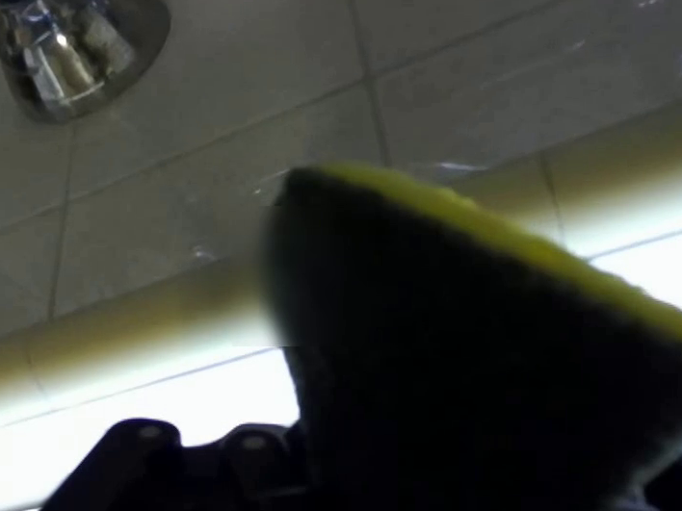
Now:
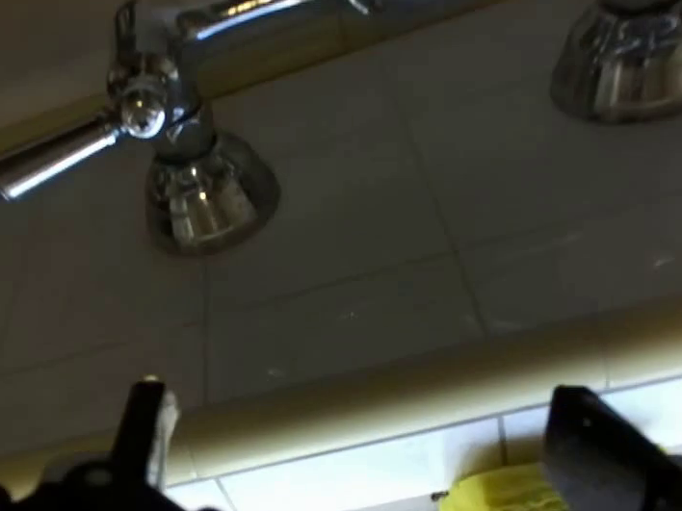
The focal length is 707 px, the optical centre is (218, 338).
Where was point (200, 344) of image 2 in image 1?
[58, 236]
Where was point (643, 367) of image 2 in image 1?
[615, 219]
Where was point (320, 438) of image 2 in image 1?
[188, 350]
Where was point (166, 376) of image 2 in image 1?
[18, 282]
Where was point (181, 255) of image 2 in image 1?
[52, 122]
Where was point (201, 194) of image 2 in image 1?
[60, 38]
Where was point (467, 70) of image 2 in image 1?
out of view
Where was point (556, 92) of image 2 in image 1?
out of view
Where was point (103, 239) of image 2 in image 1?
out of view
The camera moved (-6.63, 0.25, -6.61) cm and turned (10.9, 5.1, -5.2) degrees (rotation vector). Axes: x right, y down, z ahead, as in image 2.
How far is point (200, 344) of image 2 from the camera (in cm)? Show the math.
Same point in image 1: (58, 236)
Lens distortion: small
Without the rotation = (58, 236) rotated by (-10.9, -5.1, 5.2) degrees = (-4, 353)
Disparity in x = -4 - 200 = -204 px
Pixels from centre = -4 - 218 = -222 px
Depth = (focal length × move right - pixels from centre × move ahead) / disparity = (707 × (-6.63) - (-222) × (-6.61)) / (-204) = (-4687.41 - 1467.42) / (-204) = -6154.83 / (-204) = 30.2 cm
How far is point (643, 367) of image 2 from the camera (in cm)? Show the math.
Same point in image 1: (615, 219)
Lens distortion: small
Without the rotation = (615, 219) rotated by (-10.9, -5.1, 5.2) degrees = (536, 388)
Disparity in x = 536 - 643 = -107 px
Pixels from centre = 536 - 218 = 318 px
Depth = (focal length × move right - pixels from centre × move ahead) / disparity = (707 × (-6.63) - 318 × (-6.61)) / (-107) = (-4687.41 - (-2101.98)) / (-107) = -2585.43 / (-107) = 24.2 cm
